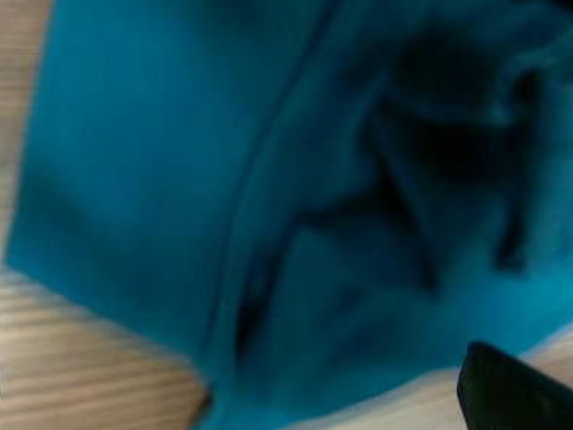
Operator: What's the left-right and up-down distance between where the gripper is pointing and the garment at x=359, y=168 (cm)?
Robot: right: 4.6, then up: 0.5
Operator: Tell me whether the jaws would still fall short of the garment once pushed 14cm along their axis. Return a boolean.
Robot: false
